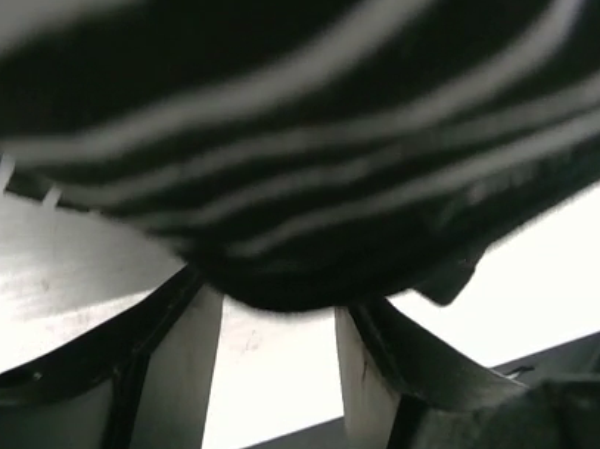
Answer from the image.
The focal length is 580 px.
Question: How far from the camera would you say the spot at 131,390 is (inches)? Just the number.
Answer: 3.0

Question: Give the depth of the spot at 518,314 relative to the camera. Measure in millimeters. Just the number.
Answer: 230

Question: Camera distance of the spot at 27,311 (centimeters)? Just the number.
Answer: 14.2

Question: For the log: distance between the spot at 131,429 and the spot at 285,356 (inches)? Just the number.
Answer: 4.7

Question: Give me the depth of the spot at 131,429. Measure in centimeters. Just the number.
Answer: 7.5

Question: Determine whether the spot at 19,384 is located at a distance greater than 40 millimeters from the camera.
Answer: yes

